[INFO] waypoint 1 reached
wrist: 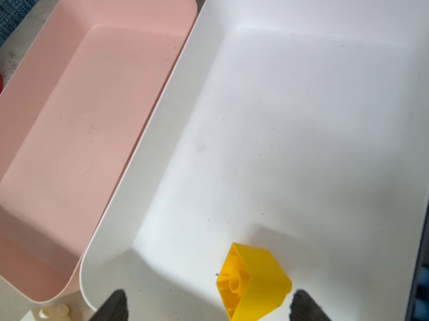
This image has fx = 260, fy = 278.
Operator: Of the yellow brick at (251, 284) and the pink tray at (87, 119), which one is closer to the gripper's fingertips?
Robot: The yellow brick.
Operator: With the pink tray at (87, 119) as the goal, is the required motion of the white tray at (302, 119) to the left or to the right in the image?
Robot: Left.
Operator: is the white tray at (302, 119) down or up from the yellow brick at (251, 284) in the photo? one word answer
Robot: Up.
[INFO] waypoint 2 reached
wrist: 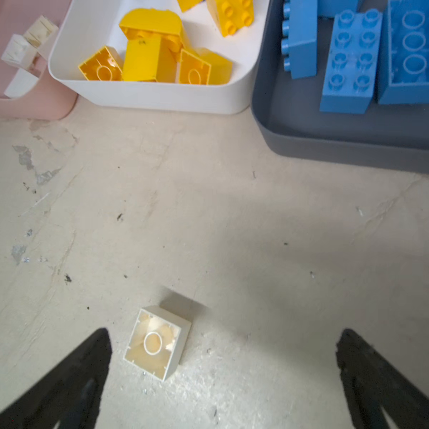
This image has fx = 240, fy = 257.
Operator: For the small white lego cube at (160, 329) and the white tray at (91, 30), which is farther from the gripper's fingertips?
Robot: The white tray.
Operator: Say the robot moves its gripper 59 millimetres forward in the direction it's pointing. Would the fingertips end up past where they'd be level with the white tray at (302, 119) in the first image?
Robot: No.
